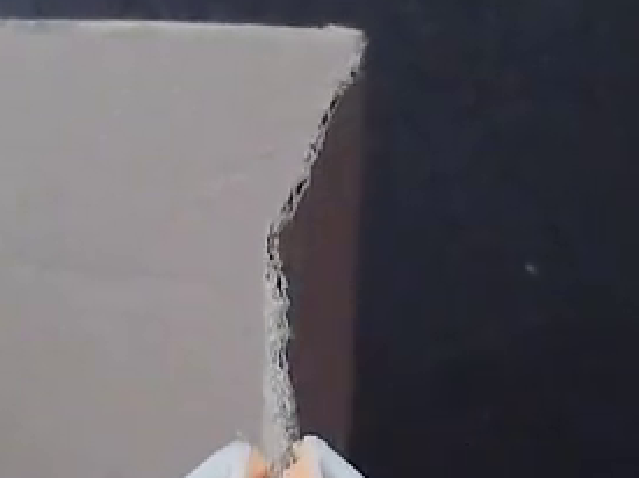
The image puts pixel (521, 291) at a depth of 0.301 m.
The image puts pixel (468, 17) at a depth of 0.323 m.
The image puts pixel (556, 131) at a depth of 0.308 m.
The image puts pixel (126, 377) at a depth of 0.190 m.
